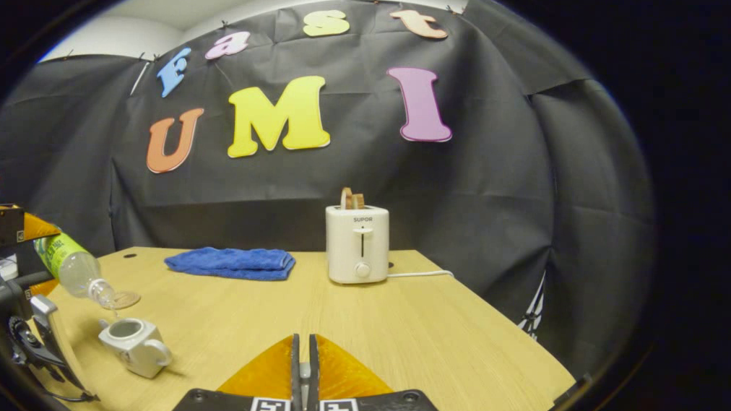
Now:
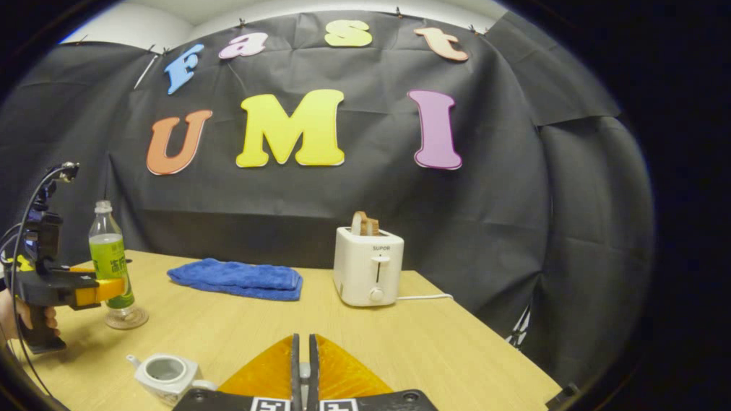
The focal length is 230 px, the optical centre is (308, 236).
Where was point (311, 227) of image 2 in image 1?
[303, 210]
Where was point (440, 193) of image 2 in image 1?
[434, 168]
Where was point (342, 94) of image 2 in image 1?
[323, 79]
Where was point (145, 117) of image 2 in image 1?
[142, 120]
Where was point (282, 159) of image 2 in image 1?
[270, 146]
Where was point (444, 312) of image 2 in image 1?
[441, 290]
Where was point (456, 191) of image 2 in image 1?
[450, 165]
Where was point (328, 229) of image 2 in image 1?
[319, 210]
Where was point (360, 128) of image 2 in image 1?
[344, 110]
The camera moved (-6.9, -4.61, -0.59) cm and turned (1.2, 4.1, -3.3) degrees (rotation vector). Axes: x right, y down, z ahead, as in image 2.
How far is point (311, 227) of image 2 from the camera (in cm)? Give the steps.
Same point in image 1: (303, 210)
Lens distortion: small
With the camera's turn undone = (303, 210) rotated by (-1.2, -4.1, 3.3) degrees = (288, 214)
Parallax in x = 288 − 311 = -23 px
Pixels from centre = 288 − 308 = -20 px
Depth = (focal length × move right − pixels from centre × move ahead) ÷ parallax = (230 × (-6.9) − (-20) × (-0.59)) ÷ (-23) = (-1587 − 11.8) ÷ (-23) = -1598.8 ÷ (-23) = 69.5 cm
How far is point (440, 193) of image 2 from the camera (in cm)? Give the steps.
Same point in image 1: (434, 168)
Lens distortion: too large to triangulate
Depth by eye ≈ 59.2 cm
